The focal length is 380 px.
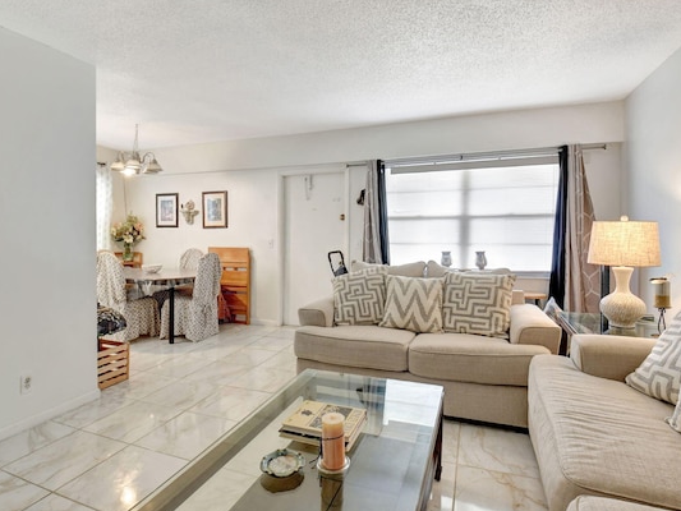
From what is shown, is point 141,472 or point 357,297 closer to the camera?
point 141,472

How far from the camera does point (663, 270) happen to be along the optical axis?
2.79 m

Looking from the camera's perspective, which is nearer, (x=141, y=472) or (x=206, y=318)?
(x=141, y=472)

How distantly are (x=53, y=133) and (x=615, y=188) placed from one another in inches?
182

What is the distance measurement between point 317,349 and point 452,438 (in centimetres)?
103

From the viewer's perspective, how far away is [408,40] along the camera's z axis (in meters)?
2.43

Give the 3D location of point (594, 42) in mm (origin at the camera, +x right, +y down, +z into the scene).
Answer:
(1645, -1375, 2476)

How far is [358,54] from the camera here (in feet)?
8.58

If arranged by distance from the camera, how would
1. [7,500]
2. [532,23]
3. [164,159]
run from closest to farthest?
[7,500]
[532,23]
[164,159]

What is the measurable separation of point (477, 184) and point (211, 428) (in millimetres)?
3406

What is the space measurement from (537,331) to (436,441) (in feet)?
3.67

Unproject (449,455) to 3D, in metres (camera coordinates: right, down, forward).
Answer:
(0.57, 1.05, 1.99)

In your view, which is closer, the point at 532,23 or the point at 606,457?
the point at 606,457

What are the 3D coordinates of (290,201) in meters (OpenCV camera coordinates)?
(-0.65, -0.70, 4.93)

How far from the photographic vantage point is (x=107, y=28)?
230cm

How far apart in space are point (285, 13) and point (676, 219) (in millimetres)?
2870

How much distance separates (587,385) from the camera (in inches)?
66.6

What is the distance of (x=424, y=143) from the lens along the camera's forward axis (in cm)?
412

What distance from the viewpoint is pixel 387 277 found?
3.03 m

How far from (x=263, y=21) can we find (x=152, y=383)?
2.66 meters

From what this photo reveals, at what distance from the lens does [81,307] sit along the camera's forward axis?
8.74 feet

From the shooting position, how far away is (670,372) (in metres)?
1.52

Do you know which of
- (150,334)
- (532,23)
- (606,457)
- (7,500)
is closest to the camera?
(606,457)
